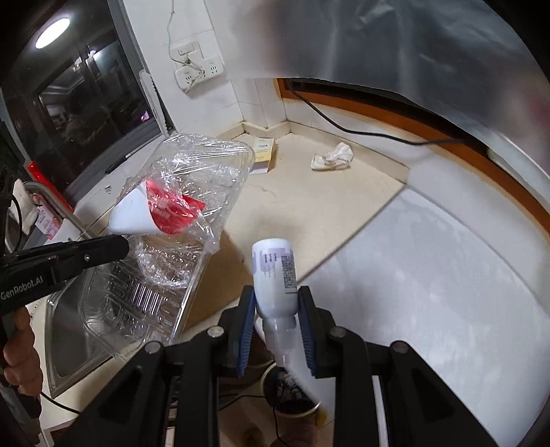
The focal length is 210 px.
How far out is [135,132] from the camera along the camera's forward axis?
546 millimetres

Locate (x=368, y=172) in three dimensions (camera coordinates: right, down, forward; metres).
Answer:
(0.202, -0.140, 0.416)

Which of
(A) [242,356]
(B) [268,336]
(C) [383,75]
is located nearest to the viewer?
(A) [242,356]

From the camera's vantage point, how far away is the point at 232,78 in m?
0.382

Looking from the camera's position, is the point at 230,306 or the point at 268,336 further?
the point at 230,306

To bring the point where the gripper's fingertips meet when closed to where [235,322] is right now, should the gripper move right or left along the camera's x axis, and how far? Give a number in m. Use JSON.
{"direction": "left", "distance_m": 0.018}

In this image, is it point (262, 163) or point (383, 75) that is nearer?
point (383, 75)

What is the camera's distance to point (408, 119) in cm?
27.2

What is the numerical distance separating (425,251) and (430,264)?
25 mm

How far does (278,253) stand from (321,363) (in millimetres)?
60

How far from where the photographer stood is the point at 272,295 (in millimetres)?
107

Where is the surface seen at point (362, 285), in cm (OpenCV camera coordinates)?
(12.2, 7.1, 27.6)

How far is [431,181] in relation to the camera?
0.309m

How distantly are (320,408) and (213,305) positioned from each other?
21.0cm

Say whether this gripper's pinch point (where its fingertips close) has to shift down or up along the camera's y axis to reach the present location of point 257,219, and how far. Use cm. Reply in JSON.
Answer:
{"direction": "up", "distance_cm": 6.8}

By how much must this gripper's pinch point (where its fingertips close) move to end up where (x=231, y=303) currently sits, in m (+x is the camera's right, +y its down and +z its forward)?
(-0.067, 0.063, 0.167)

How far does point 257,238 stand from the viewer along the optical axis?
1.196 ft

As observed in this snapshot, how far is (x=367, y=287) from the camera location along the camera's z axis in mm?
272

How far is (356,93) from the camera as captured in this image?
13.64 inches

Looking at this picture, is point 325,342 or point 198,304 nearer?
point 325,342

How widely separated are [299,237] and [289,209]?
69 mm

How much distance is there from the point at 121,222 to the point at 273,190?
13.84 inches

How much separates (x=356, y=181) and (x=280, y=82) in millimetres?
358

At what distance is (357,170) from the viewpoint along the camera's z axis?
0.427 m

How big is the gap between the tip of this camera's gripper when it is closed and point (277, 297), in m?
0.023

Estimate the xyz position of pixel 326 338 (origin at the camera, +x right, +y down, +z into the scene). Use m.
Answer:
(0.020, 0.041, 0.075)

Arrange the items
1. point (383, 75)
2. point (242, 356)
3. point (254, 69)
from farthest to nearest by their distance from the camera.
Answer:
1. point (254, 69)
2. point (383, 75)
3. point (242, 356)
